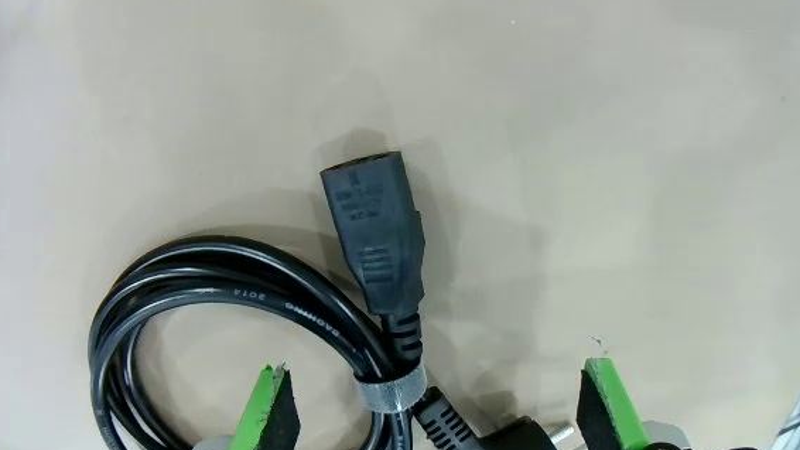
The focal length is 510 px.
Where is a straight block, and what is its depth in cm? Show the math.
Position in the image: (372, 238)
Edges: (358, 158), (407, 318)
Size in pixels = √((407 - 358)² + (318 - 158)²) = 167 px
True size ≈ 4.7 cm
Distance = focal length · true size / size in pixels = 510 · 4.7 / 167 = 14.4 cm
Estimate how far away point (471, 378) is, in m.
0.18
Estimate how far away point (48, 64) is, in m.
0.12
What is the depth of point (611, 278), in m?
0.17
